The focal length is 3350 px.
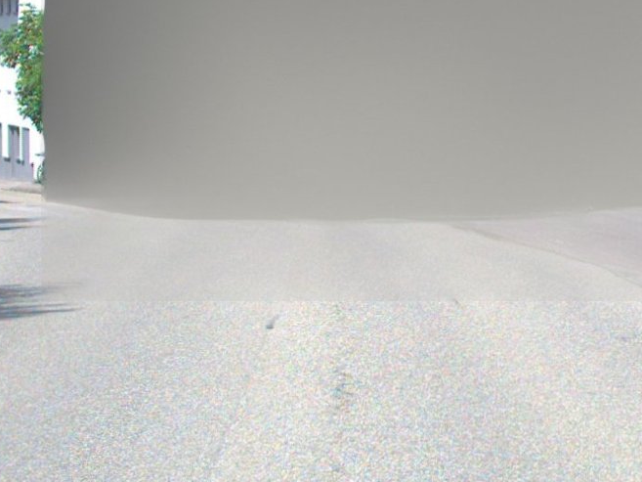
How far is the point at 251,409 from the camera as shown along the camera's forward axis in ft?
60.5

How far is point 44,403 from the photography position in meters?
19.4

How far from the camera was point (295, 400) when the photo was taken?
753 inches

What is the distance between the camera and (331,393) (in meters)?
19.7

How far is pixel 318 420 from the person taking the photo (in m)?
17.8

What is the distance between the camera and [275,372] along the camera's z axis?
21.2m
